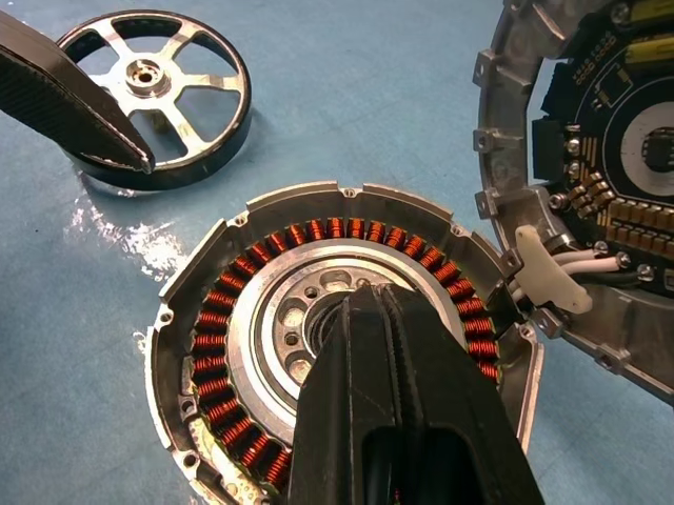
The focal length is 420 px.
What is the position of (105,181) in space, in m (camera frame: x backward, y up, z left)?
(-0.171, 0.030, 0.095)

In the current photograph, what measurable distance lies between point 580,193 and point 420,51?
183 millimetres

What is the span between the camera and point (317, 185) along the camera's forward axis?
5.14 inches

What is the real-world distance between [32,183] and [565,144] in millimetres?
201

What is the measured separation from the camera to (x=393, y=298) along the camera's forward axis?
3.60 inches

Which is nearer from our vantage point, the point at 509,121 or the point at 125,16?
the point at 509,121

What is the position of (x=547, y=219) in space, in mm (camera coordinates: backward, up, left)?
(-99, 8, -51)

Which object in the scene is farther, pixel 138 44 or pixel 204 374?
pixel 138 44

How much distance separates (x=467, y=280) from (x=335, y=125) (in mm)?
115

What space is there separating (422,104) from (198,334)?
0.163 metres

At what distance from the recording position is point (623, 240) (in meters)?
0.084

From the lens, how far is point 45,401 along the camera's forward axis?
0.415 feet

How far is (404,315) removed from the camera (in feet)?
0.269

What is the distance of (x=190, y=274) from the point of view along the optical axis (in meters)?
0.115

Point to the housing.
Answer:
[338, 316]

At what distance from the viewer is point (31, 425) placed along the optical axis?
12.2 centimetres

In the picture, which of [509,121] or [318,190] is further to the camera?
[318,190]

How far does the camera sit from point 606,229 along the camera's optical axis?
8.9 cm
